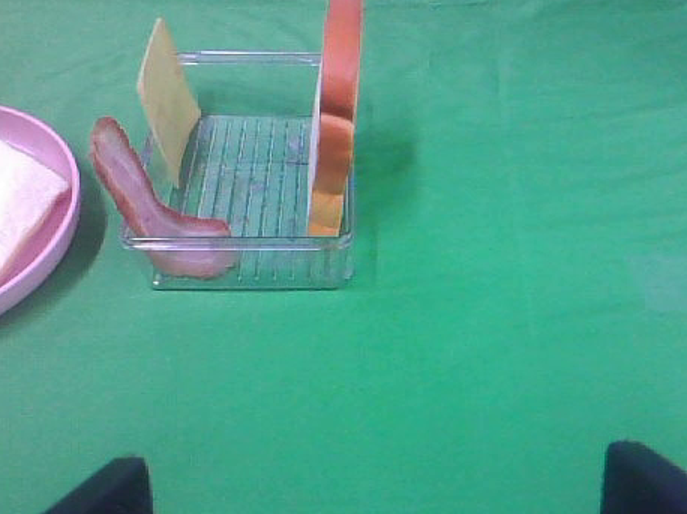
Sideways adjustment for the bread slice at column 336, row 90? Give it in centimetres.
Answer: Left by 1.1cm
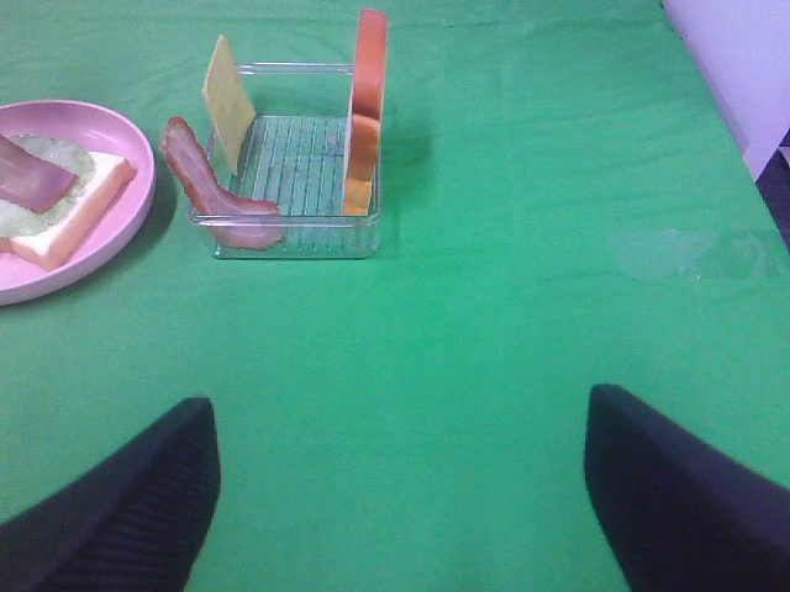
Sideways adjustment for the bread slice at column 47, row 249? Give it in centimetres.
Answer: Left by 23.6cm
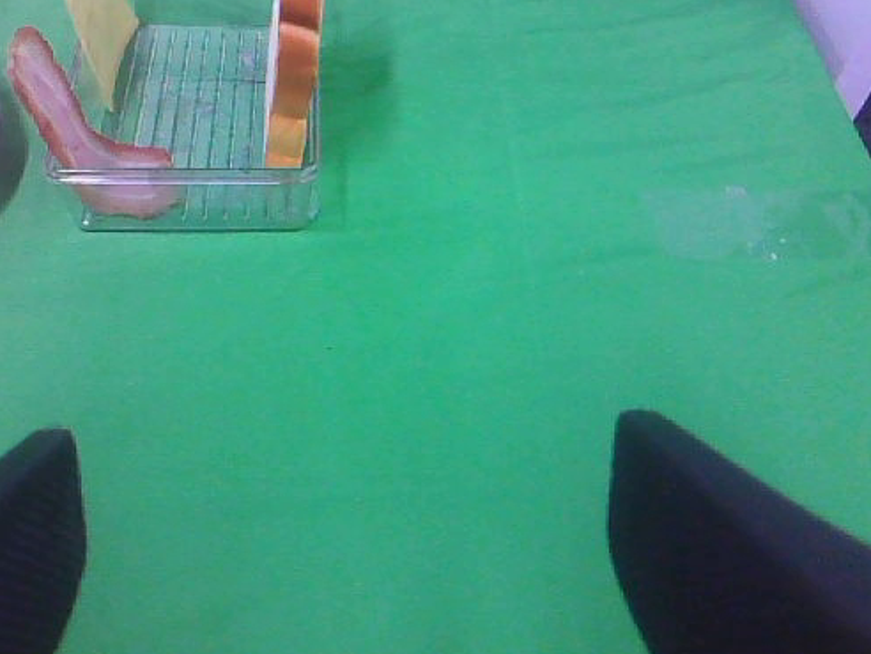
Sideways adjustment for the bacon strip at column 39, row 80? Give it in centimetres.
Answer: Left by 13.4cm
